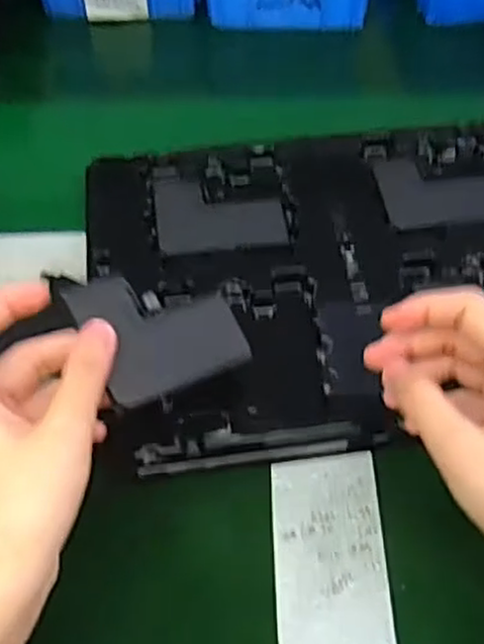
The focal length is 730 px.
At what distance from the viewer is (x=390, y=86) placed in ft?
2.088

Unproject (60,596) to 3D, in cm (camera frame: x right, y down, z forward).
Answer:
(-7.8, 11.8, 32.3)

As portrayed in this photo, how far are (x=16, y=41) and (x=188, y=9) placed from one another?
0.149 meters

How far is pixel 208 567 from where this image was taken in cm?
34.1

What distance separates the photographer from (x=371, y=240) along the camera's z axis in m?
0.429

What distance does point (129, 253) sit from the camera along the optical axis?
42.9 cm

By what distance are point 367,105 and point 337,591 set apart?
1.473 feet

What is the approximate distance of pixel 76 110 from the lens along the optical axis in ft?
2.158

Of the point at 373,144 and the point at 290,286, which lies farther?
the point at 373,144

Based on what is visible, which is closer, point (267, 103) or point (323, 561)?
point (323, 561)

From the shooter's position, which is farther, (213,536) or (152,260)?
(152,260)

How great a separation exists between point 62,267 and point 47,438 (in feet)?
0.569

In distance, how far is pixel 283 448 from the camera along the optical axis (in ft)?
1.225

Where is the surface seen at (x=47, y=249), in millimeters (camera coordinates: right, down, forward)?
(-122, -45, 461)

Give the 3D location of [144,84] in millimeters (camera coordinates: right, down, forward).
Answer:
(-87, -211, 646)

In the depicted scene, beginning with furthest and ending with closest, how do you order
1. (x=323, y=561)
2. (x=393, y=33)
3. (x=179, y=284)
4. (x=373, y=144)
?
(x=393, y=33) → (x=373, y=144) → (x=179, y=284) → (x=323, y=561)

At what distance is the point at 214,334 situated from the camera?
0.365 metres

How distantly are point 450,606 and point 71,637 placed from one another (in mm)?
168

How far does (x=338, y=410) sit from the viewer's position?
1.258 feet

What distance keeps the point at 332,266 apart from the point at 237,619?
7.69 inches

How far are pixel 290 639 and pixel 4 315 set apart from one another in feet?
0.632

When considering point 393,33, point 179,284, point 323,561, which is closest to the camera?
point 323,561

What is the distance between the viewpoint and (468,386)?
0.336m
